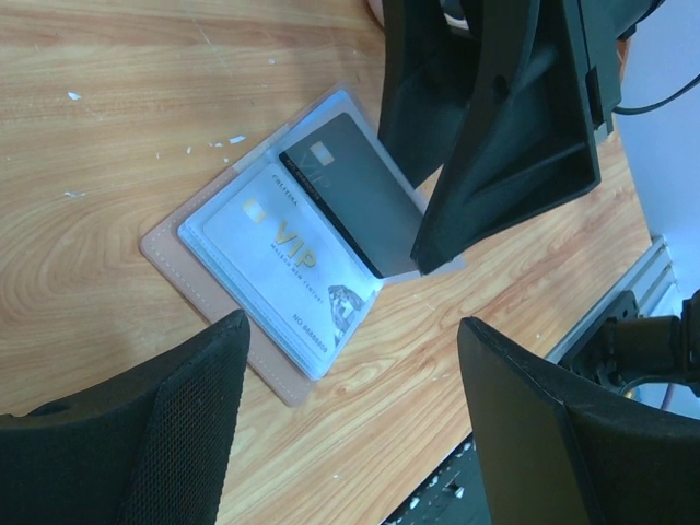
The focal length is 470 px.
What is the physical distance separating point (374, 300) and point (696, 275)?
2.059 feet

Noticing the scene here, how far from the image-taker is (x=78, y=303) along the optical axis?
0.568ft

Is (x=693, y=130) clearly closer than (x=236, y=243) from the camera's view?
No

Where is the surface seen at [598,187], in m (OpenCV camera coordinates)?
(0.289, -0.087, 0.541)

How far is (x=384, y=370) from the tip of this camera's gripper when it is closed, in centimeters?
12.7

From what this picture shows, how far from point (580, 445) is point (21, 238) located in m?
0.181

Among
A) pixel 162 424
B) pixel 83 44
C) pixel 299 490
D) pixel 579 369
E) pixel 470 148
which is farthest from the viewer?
pixel 579 369

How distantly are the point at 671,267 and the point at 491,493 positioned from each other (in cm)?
71.4

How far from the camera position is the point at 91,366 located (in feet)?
0.566

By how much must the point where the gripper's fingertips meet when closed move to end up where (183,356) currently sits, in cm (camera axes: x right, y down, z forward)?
(-3.9, 0.1, -4.2)

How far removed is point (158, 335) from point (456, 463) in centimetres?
20.4

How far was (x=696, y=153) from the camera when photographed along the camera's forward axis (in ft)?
2.028

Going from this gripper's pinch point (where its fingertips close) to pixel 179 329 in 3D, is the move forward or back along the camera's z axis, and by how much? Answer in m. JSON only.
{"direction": "forward", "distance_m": 0.047}

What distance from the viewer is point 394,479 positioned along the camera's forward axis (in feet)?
0.847

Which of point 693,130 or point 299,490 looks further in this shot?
point 693,130

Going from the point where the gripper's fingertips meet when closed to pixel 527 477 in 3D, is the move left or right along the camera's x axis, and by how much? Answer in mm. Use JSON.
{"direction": "right", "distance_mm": 33}

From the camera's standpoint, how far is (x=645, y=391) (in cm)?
50.3

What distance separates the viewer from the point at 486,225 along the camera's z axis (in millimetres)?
199

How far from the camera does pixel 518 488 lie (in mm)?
96

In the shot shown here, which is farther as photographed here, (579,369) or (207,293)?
(579,369)

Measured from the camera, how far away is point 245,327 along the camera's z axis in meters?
0.145

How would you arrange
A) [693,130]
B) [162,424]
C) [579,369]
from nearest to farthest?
[162,424] → [579,369] → [693,130]

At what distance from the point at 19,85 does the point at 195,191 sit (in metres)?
0.073

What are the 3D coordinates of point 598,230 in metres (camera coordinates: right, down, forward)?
(0.277, -0.036, 0.519)

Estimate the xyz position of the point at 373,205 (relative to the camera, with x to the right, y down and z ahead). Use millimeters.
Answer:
(12, -30, 248)

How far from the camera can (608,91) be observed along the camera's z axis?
0.578ft

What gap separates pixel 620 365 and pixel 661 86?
0.409 meters
